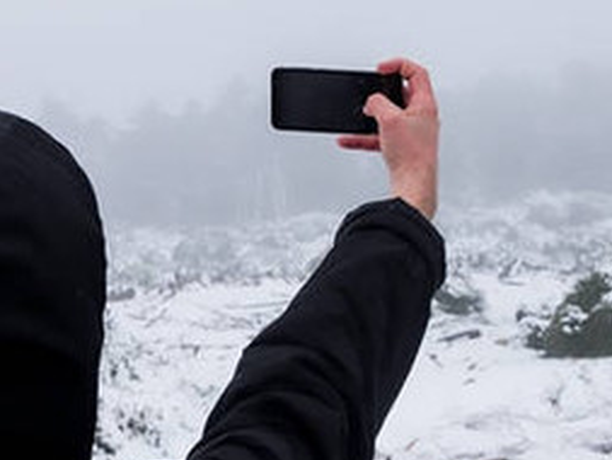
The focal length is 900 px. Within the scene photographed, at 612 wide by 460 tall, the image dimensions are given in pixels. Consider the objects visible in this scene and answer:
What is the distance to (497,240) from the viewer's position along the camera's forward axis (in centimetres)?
3144

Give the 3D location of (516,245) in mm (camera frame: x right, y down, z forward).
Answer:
(6971, 505, 30222)

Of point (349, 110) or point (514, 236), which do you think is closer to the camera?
point (349, 110)

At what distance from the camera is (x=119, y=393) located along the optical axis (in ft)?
27.2

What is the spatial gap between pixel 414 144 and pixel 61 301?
93cm

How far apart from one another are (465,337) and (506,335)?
60 cm

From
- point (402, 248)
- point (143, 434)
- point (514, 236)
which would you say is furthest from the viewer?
point (514, 236)

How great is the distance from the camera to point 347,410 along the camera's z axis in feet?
4.13

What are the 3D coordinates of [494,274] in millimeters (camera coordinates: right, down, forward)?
(3811, 896, 18442)

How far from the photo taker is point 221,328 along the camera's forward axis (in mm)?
14318

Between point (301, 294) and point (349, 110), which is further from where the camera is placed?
point (349, 110)

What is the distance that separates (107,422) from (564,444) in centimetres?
362

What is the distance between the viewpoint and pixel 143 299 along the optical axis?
18.4m

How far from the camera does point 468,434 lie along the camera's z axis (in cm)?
703

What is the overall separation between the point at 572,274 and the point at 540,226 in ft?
60.1

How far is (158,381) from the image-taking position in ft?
30.2

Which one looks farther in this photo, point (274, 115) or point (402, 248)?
point (274, 115)

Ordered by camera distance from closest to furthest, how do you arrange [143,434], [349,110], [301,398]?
[301,398] → [349,110] → [143,434]

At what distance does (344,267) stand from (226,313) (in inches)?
564

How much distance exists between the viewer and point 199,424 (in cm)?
829

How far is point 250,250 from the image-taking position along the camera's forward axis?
1229 inches

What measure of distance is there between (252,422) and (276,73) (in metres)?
0.90

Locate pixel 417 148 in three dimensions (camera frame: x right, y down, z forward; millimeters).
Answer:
(203, -149, 1656)
